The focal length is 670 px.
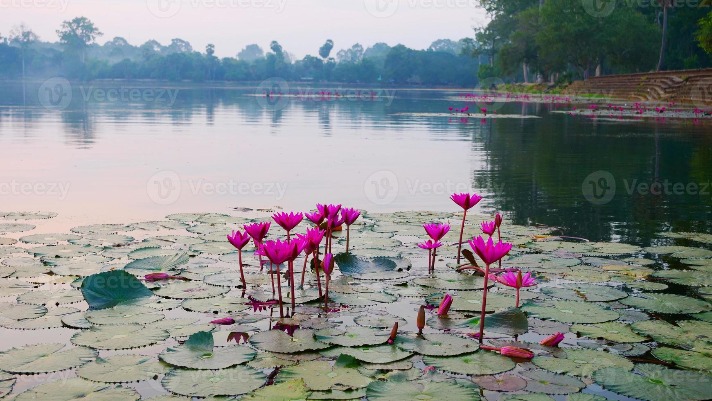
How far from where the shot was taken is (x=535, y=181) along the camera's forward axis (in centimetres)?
897

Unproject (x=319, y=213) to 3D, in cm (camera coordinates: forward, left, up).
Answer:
(420, 23, -8)

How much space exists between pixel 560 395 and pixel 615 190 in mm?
6254

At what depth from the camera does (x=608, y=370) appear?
2.78 m

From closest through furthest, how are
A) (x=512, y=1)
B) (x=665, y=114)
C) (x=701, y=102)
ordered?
(x=665, y=114)
(x=701, y=102)
(x=512, y=1)

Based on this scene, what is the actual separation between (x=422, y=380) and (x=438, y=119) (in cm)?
2135

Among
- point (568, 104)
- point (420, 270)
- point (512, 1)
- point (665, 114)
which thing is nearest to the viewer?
point (420, 270)

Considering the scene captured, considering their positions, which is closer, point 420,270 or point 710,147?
point 420,270

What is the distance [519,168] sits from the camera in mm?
10273

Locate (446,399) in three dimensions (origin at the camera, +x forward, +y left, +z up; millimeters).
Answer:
(2502, -338, -742)

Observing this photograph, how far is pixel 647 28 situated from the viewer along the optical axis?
5084 cm

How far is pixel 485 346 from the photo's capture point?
3045 mm

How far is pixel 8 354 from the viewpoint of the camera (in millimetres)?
2859

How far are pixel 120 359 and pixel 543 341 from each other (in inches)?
74.0

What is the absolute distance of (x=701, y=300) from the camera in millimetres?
3826

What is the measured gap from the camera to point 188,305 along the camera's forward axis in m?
3.63

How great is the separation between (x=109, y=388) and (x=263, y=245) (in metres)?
1.05

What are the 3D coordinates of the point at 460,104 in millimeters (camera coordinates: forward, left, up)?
(39781, -6173, 5712)

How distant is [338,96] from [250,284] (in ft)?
156

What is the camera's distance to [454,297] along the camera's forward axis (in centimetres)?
388

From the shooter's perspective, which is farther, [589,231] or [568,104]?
[568,104]

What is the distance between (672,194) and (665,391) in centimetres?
603

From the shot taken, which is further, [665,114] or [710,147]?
[665,114]
